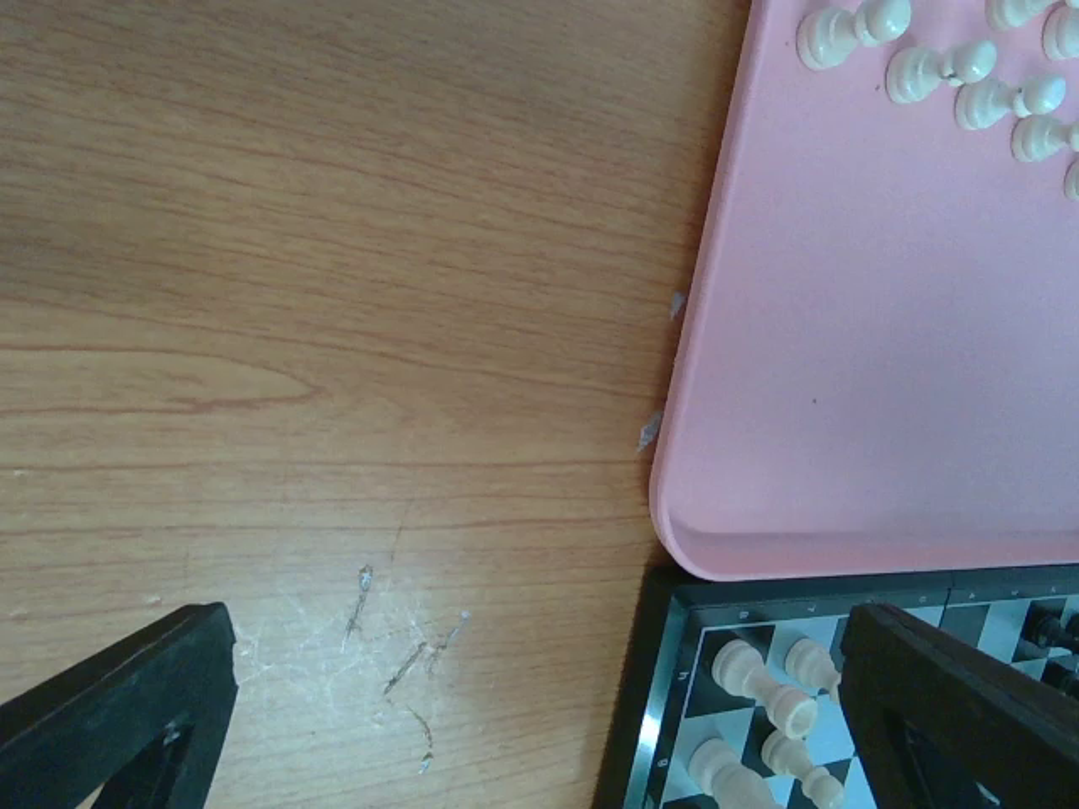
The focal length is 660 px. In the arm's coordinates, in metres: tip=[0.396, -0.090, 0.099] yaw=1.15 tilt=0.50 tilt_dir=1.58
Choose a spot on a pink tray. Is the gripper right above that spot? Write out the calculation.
Pink tray: at (874, 403)
Spot straight below the gripper: (391, 473)
Error right in the image ≈ 0.176 m
Error up in the image ≈ 0.002 m
Image right, in the arm's axes = (cos(yaw), sin(yaw)) = (cos(1.15), sin(1.15)) = (0.408, 0.913)
Image up, in the arm's axes = (-sin(yaw), cos(yaw)) = (-0.913, 0.408)
Move = error right × image right + error up × image up = 0.176 × (0.408, 0.913) + 0.002 × (-0.913, 0.408) = (0.070, 0.162) m
Target = tip + move = (0.396, -0.090) + (0.070, 0.162) = (0.466, 0.072) m
Length of the move = √(0.070² + 0.162²) = 0.176 m
Lined up (within 0.02 m)? 0.176 ≥ 0.02, so no
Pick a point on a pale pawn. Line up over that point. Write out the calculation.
Pale pawn: at (919, 68)
Spot straight below the gripper: (391, 473)
Error right in the image ≈ 0.162 m
Error up in the image ≈ 0.110 m
Image right, in the arm's axes = (cos(yaw), sin(yaw)) = (cos(1.15), sin(1.15)) = (0.408, 0.913)
Image up, in the arm's axes = (-sin(yaw), cos(yaw)) = (-0.913, 0.408)
Move = error right × image right + error up × image up = 0.162 × (0.408, 0.913) + 0.110 × (-0.913, 0.408) = (-0.034, 0.193) m
Target = tip + move = (0.396, -0.090) + (-0.034, 0.193) = (0.362, 0.103) m
Length of the move = √((-0.034)² + 0.193²) = 0.196 m
Lined up already (within 0.02 m)? 0.196 ≥ 0.02, so no
